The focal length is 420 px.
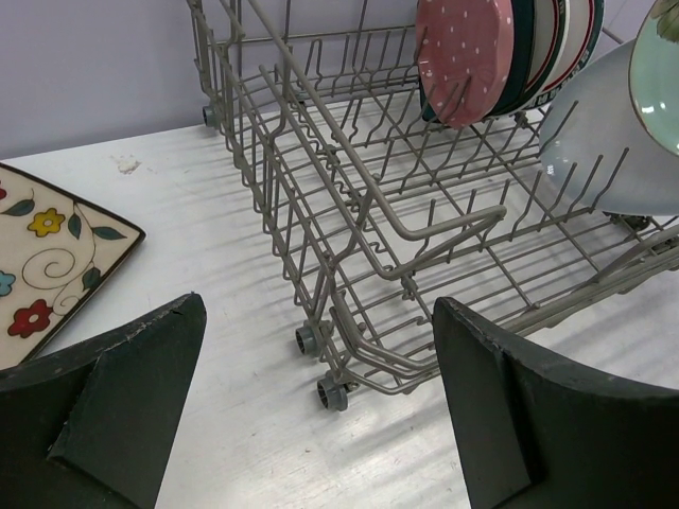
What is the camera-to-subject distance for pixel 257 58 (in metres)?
0.539

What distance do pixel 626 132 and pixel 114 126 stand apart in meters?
0.601

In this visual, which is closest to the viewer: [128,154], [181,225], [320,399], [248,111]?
[248,111]

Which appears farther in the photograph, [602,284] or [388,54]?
[388,54]

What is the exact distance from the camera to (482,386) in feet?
0.327

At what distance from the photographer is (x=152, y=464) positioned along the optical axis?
110mm

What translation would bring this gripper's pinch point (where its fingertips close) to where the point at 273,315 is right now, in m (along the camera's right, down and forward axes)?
(-0.053, 0.040, 0.266)

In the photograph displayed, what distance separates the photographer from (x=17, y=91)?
0.443 m

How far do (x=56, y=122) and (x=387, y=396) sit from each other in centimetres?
48.4

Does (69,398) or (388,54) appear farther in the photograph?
(388,54)

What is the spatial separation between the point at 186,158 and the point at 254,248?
16.3cm

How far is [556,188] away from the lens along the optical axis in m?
0.556

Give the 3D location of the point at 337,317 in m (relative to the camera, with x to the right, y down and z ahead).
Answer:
(0.004, 0.039, 0.273)

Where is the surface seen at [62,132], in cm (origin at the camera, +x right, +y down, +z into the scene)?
(-32.5, -15.3, 49.7)

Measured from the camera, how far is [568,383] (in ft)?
0.229

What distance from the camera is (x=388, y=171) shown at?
542 mm

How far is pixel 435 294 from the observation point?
1.475 feet

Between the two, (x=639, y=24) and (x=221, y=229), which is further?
(x=639, y=24)

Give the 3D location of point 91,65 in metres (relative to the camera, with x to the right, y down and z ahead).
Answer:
(-0.265, -0.214, 0.455)

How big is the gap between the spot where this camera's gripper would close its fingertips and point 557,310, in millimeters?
215

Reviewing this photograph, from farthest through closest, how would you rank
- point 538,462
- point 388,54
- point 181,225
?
1. point 388,54
2. point 181,225
3. point 538,462

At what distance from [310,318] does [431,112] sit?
1.282 feet

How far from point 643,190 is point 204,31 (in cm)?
50.4

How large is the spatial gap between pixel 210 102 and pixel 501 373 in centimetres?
52.7

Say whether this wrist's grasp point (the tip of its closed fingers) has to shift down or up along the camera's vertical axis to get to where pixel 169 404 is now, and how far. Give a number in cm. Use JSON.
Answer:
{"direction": "down", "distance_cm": 2.6}

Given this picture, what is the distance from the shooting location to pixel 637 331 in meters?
0.461

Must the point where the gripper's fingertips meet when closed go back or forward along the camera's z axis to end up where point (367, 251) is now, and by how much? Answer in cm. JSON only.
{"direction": "forward", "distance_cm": 8.5}
